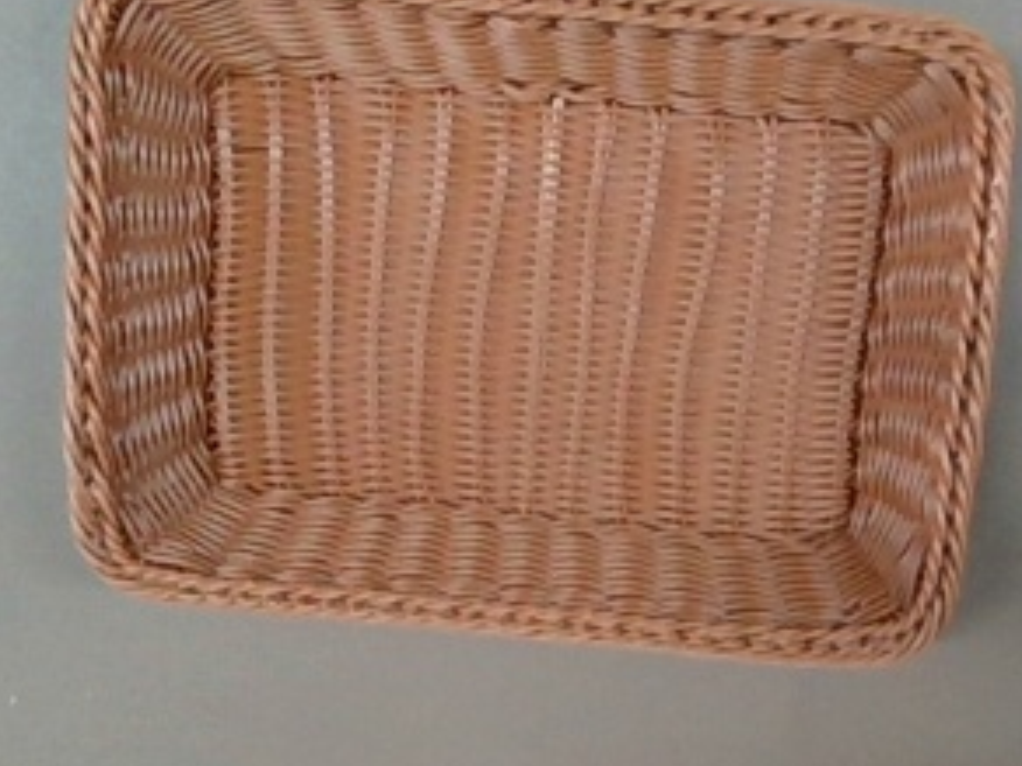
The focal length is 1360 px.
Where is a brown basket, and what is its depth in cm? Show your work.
Pixel: (530, 306)
Edge pixels: (70, 260), (990, 348)
Size in pixels = sqrt((990 - 70)^2 + (348 - 260)^2) = 924 px
True size ≈ 34.4 cm
Distance from the camera = focal length * true size / size in pixels = 1360 * 34.4 / 924 = 50.6 cm
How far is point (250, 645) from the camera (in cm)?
59.2
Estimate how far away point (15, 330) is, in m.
0.567
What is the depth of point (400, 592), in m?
0.529
